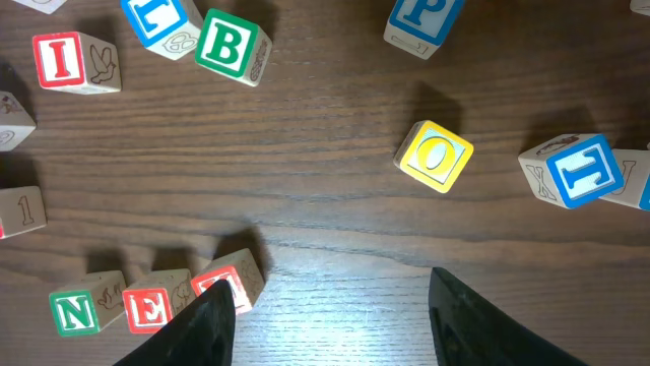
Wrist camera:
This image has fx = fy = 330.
- Looking at the wrist feed, should the fingers be moved up or down to point at the red-faced cube at <77, 65>? Use a full sentence.
- To be aimed dead at the red-faced cube at <77, 65>, I should move in my camera view up.
- Horizontal alignment with the red-faced cube at <77, 65> requires moving which way, left or right? Use a full sentence.
- Compared with the jaws, the red-faced cube at <77, 65> is off to the left.
- How far should I advance the hand so its fingertips are level with the red-faced cube at <77, 65>? (Unit: mm) Use a full sentence.
- The remaining forward travel before the fingers are even with the red-faced cube at <77, 65> is 125mm.
